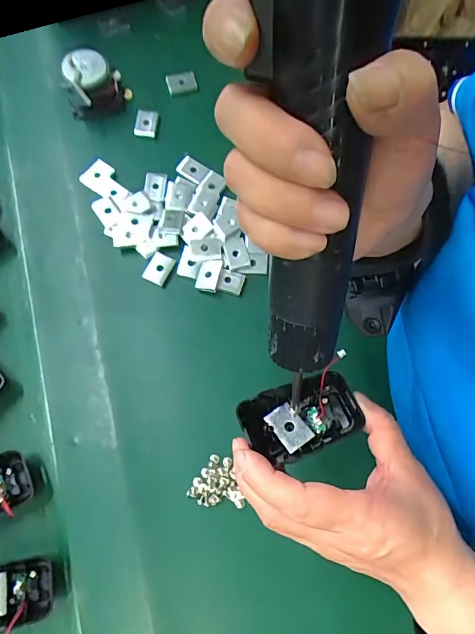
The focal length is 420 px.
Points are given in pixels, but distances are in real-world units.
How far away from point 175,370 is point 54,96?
276 mm

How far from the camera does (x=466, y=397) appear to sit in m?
0.242

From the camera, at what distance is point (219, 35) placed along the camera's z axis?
0.421 ft

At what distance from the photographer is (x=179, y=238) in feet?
1.263

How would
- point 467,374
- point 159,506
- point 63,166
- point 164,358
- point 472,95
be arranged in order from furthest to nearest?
point 63,166 > point 164,358 > point 159,506 > point 472,95 > point 467,374

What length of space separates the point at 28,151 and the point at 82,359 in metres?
0.197

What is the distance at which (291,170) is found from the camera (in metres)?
0.136

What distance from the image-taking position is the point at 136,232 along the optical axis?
382mm

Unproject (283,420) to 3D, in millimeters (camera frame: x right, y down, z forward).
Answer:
(28, 64, 255)

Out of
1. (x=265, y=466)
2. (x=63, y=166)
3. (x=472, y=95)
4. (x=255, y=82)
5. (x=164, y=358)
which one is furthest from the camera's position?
(x=63, y=166)

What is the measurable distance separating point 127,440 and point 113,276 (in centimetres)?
14.3

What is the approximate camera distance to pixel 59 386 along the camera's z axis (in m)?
0.361

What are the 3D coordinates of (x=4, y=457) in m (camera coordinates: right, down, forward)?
(-0.175, 0.107, 0.325)

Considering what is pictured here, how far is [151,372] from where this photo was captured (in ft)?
1.177

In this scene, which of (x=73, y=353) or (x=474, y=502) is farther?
(x=73, y=353)

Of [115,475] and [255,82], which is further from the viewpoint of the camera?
[115,475]

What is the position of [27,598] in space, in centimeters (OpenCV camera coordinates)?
(-15.1, 20.3, 30.3)

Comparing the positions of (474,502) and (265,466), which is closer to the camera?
(265,466)

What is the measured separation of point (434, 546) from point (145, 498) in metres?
0.216

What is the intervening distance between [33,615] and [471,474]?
31.8cm

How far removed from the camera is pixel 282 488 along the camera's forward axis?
7.69 inches

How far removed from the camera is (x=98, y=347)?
1.202 ft

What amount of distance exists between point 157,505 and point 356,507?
0.187 metres
